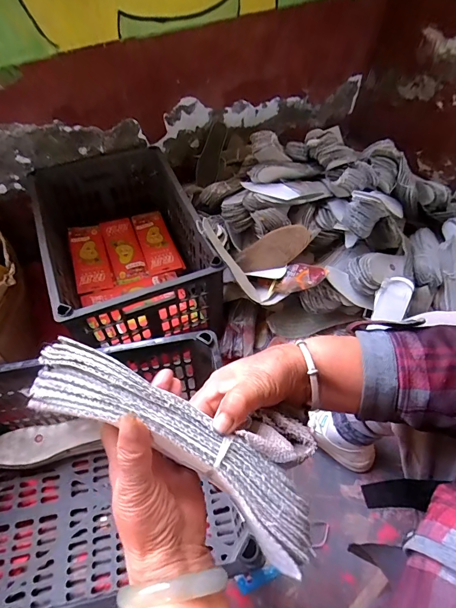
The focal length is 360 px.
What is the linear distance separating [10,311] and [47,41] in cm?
59.3

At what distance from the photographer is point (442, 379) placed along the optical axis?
0.994 feet

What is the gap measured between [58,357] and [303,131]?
1428 millimetres

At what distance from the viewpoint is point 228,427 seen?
0.864 feet

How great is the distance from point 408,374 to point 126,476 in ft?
0.78

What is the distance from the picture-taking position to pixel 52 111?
0.87 meters

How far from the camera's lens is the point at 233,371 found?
0.31 meters

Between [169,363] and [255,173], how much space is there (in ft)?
1.68

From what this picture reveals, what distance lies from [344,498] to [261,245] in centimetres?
56.0

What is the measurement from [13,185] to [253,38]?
2.595 feet

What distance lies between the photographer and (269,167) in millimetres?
870

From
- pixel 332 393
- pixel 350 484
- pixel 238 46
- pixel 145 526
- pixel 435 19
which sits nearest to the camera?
pixel 145 526

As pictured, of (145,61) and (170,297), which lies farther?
(145,61)

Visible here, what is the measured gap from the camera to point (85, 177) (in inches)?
39.91

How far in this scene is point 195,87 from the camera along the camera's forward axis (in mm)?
1047

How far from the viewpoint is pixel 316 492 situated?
727mm

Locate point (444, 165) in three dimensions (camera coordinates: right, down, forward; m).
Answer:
(0.761, -0.486, 1.270)

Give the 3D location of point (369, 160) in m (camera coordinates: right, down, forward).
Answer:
(0.324, -0.329, 0.832)

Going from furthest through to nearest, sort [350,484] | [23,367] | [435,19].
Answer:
1. [435,19]
2. [350,484]
3. [23,367]

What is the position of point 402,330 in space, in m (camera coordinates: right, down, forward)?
(0.161, 0.025, 0.334)

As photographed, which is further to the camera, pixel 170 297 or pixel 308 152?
pixel 308 152

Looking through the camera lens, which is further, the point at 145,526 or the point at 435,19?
the point at 435,19

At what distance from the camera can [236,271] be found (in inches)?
30.22
